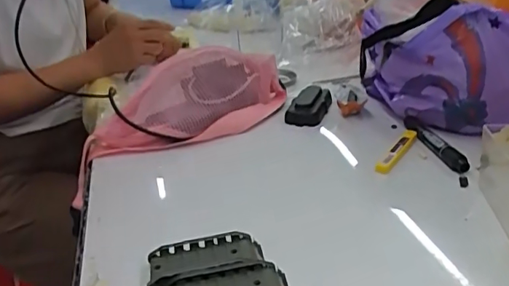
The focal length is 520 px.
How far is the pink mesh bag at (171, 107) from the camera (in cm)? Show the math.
Edge pixels: (83, 154), (276, 61)
Real size ≈ 29.3 cm
Size in pixels = √((276 − 83)² + (154 − 61)²) = 214 px
Distance = focal length × real size / size in pixels = 520 × 29.3 / 214 = 71.2 cm
